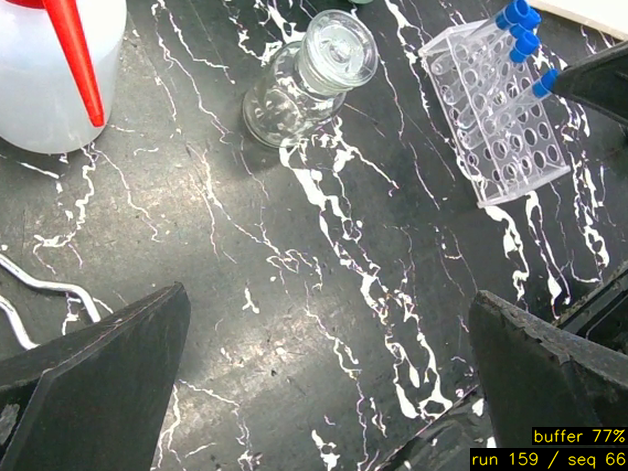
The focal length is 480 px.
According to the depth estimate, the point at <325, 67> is 22 centimeters from the camera.
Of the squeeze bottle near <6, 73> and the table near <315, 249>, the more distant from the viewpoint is the table.
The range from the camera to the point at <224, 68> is 29 centimeters.
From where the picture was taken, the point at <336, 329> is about 30 centimeters away.
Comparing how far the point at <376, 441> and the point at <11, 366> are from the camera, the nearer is the point at <11, 366>.
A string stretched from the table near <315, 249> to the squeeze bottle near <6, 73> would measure 18 centimeters.
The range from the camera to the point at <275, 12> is 32 centimeters.
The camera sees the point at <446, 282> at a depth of 35 centimeters.
